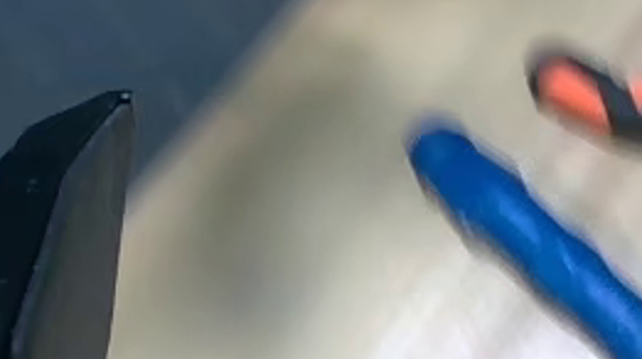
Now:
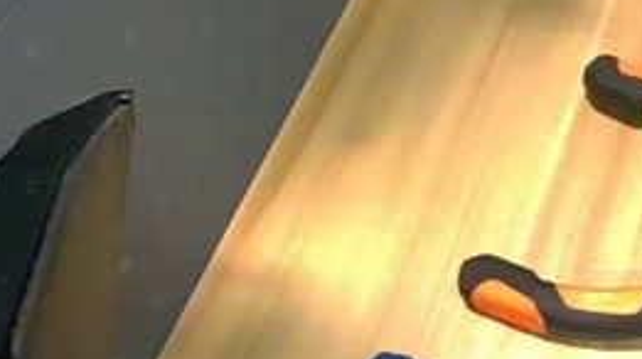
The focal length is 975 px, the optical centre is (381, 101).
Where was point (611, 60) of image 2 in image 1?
out of view
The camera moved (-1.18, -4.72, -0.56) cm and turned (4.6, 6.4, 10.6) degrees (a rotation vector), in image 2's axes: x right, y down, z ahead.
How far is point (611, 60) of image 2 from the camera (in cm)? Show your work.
Same point in image 1: out of view, so can't triangulate
Depth by eye ~ 33.8 cm
